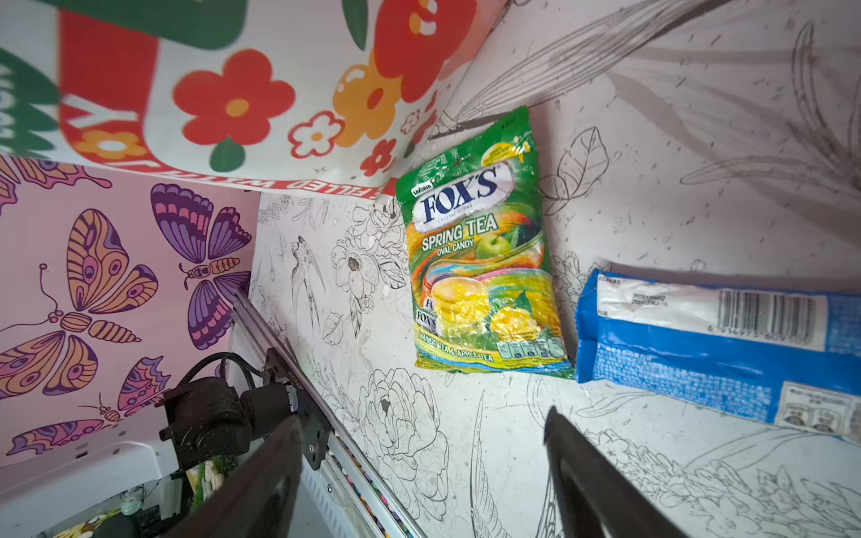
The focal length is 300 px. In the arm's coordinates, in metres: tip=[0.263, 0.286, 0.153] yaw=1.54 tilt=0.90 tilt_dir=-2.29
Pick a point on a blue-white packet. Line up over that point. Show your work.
Blue-white packet: at (718, 335)
Going straight down, the gripper lands at: (563, 358)
Gap right in the image ≈ 0.069 m
Gap up in the image ≈ 0.020 m
Image right, in the arm's axes = (cos(yaw), sin(yaw)) = (cos(1.54), sin(1.54)) = (0.031, 1.000)
Image up, in the arm's axes = (-sin(yaw), cos(yaw)) = (-1.000, 0.031)
Move = gap right · image right + gap up · image up = 0.069 · (0.031, 1.000) + 0.020 · (-1.000, 0.031) = (-0.018, 0.070) m
New position = tip + move = (0.263, 0.286) + (-0.018, 0.070) = (0.245, 0.356) m
Distance to move = √((-0.018)² + 0.070²) = 0.072 m
Lined up before the move (within 0.02 m)? 0.072 ≥ 0.02, so no
